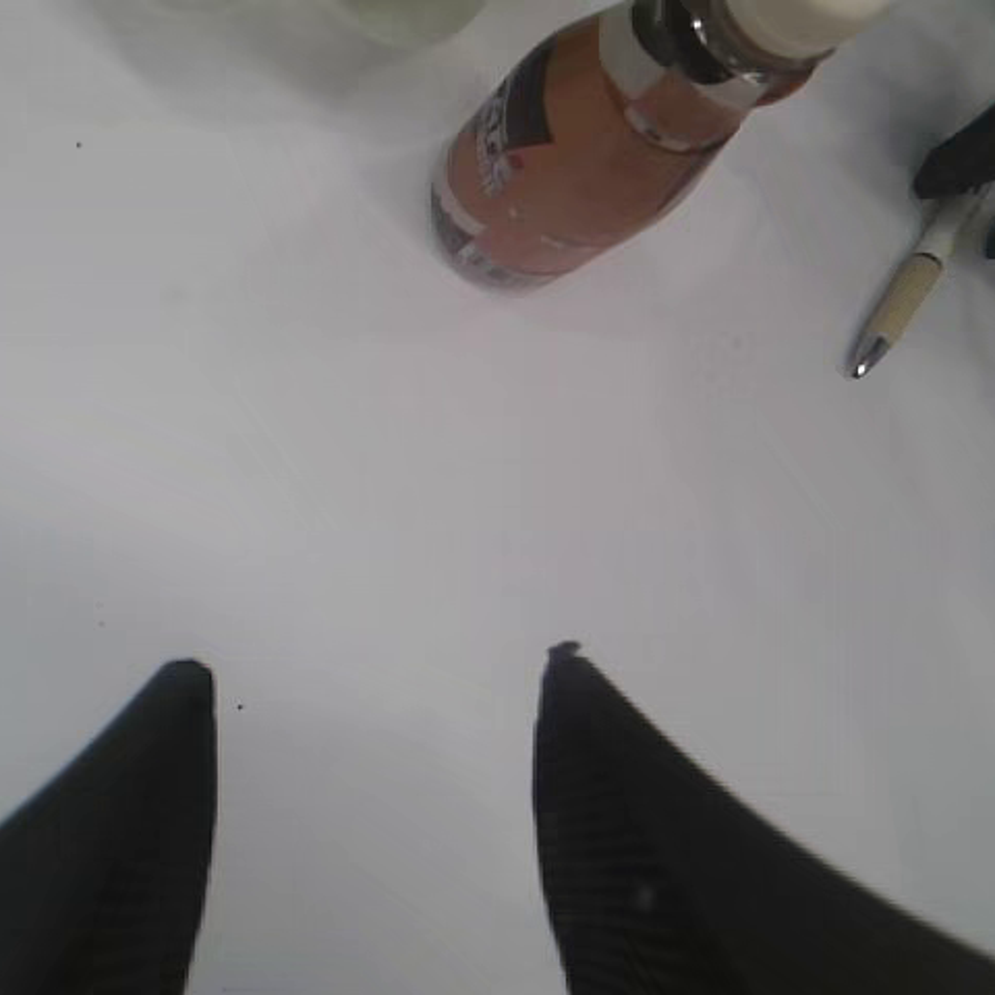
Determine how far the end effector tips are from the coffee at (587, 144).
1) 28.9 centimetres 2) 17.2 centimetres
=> 2
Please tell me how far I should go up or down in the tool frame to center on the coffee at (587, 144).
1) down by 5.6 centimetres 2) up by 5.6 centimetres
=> 2
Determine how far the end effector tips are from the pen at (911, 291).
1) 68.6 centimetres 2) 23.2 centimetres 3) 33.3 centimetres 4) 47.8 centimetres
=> 3
